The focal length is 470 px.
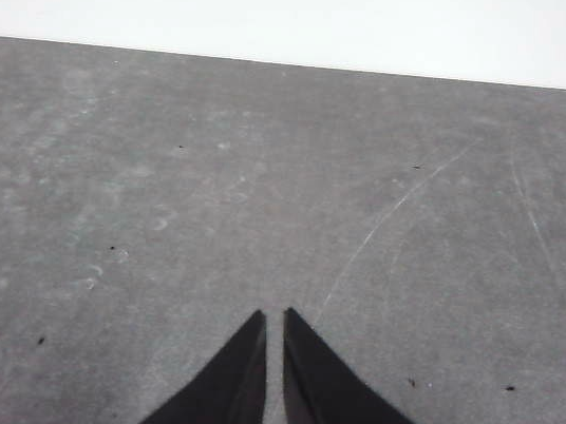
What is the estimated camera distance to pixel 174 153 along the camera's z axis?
17.20 inches

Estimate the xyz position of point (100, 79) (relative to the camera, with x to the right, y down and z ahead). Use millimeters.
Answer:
(-219, -159, 569)

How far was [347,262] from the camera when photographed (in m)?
0.33

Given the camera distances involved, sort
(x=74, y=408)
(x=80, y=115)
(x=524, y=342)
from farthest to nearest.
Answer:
1. (x=80, y=115)
2. (x=524, y=342)
3. (x=74, y=408)

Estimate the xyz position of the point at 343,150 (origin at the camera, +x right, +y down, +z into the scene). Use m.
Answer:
(0.061, -0.062, 0.477)

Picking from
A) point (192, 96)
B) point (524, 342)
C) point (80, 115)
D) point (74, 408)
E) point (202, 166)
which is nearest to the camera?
point (74, 408)

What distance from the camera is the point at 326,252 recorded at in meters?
0.34

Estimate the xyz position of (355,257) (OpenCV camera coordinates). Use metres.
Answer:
(0.051, 0.032, 0.336)

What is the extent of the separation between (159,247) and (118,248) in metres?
0.03

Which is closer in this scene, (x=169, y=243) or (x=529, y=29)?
(x=169, y=243)

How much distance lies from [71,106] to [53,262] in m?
0.26

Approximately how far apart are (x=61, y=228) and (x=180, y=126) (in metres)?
0.19

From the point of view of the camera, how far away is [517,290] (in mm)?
325

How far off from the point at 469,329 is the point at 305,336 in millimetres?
219

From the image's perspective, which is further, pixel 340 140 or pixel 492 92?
pixel 492 92

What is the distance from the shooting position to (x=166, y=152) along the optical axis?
43.7 centimetres

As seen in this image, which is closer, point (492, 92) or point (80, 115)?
point (80, 115)

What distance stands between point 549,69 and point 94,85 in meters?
0.62

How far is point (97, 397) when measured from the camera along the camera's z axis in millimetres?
226

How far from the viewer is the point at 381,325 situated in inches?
11.20

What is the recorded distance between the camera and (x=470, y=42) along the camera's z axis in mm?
674

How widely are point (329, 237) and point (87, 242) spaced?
0.17 meters

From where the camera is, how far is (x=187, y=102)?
21.23 inches
